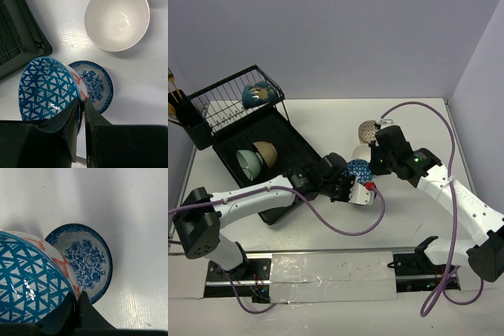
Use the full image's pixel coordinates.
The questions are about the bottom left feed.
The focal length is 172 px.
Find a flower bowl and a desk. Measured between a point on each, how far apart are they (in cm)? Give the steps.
Flower bowl: at (88, 263), depth ≈ 27.8 cm
Desk: at (156, 233), depth ≈ 24.4 cm
Difference across the image ≈ 10.3 cm
Depth difference = 27.8 − 24.4 = 3.4 cm
Distance = √(difference across the image² + depth difference²) = √(10.3² + 3.4²) = 10.8 cm
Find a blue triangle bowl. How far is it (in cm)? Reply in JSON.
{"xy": [6, 278], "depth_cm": 17.3}
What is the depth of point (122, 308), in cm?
27.3
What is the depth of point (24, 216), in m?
0.34
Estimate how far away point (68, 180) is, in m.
0.29
